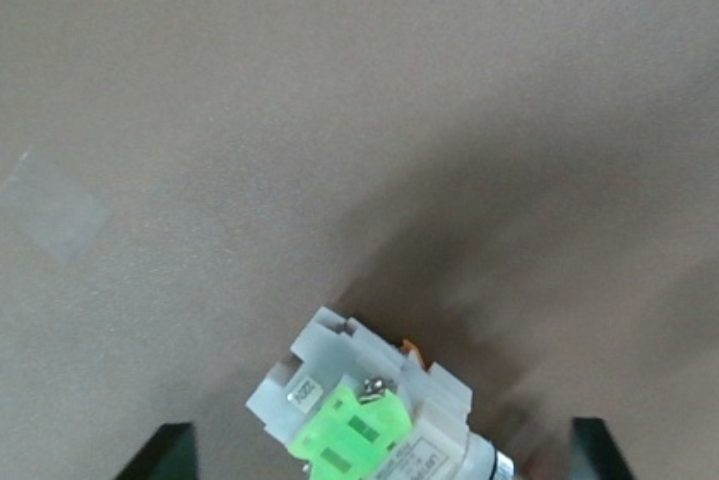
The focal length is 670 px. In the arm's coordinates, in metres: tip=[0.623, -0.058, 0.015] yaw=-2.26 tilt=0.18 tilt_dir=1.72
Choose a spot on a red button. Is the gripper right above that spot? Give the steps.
Red button: at (406, 453)
Spot straight below the gripper: (388, 438)
Error right in the image ≈ 0.005 m
Error up in the image ≈ -0.003 m
Image right, in the arm's axes = (cos(yaw), sin(yaw)) = (cos(-2.26), sin(-2.26)) = (-0.636, -0.772)
Image up, in the arm's axes = (-sin(yaw), cos(yaw)) = (0.772, -0.636)
Move = error right · image right + error up · image up = 0.005 · (-0.636, -0.772) + (-0.003) · (0.772, -0.636) = (-0.005, -0.002) m
Goal = tip + move = (0.623, -0.058) + (-0.005, -0.002) = (0.618, -0.060) m
Length of the move = √((-0.005)² + (-0.002)²) = 0.005 m
Lined up (within 0.02 m)? 0.005 < 0.02, so yes
